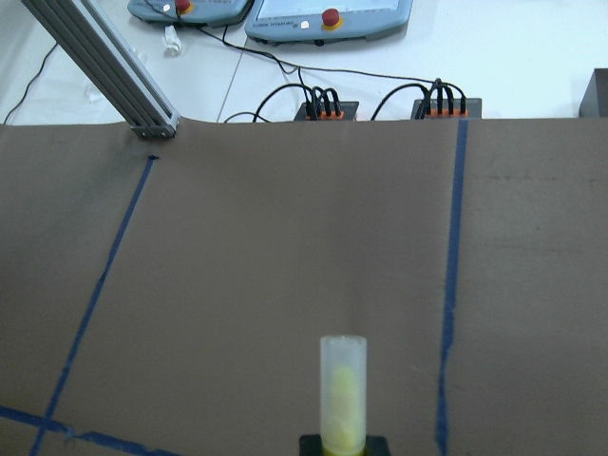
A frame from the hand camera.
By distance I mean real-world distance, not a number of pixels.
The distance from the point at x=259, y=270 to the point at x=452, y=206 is 21.6 cm.
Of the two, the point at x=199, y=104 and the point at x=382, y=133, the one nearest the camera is the point at x=382, y=133.
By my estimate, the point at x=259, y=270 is 48.1 cm from the camera.
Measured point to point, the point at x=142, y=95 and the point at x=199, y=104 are 25.4 cm apart.
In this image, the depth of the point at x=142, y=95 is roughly 53.8 cm.
